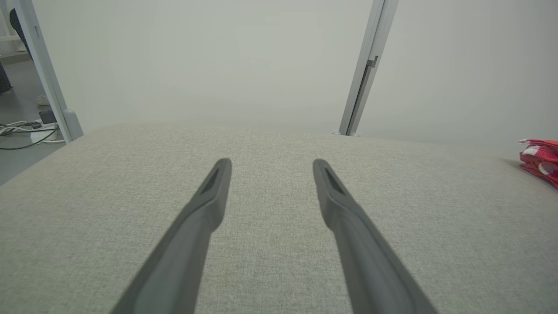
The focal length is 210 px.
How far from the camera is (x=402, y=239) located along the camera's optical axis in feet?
0.739

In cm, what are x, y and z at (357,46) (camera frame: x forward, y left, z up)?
(61.7, -23.2, 30.7)

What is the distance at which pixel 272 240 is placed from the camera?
0.213 m

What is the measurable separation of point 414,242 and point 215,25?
0.664 m

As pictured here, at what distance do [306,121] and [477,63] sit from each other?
1.817ft

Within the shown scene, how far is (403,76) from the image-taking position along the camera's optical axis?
659 mm

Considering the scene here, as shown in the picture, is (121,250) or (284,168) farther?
(284,168)

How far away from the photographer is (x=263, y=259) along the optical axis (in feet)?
0.645

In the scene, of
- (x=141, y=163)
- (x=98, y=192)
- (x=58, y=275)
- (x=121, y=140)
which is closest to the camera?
(x=58, y=275)

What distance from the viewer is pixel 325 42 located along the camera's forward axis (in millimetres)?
612

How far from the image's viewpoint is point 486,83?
25.98 inches

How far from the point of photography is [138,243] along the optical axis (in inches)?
7.87

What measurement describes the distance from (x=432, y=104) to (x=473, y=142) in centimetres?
25.1

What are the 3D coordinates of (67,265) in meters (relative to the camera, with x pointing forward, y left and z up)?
(0.176, 0.183, -0.099)

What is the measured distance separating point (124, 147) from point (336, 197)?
378mm

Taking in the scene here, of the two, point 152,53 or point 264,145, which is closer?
point 264,145

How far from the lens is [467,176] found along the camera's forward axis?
0.343 meters

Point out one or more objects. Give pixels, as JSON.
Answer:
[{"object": "garment", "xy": [540, 159]}]
